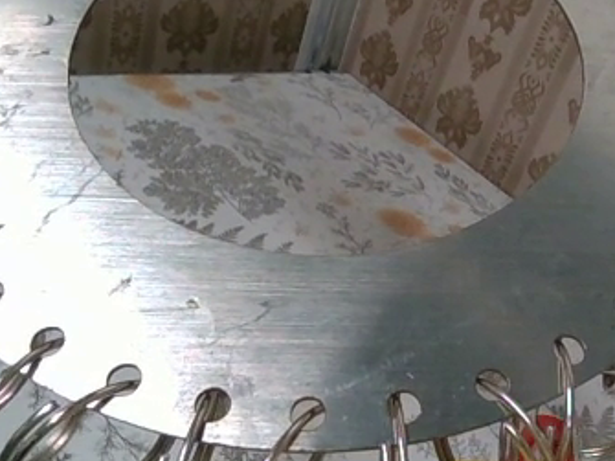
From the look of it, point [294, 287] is 0.100 meters from the camera.
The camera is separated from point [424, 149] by 0.734 meters.
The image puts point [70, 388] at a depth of 0.093 meters.
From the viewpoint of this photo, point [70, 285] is 0.100 meters away.
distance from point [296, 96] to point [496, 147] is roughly 0.218 meters
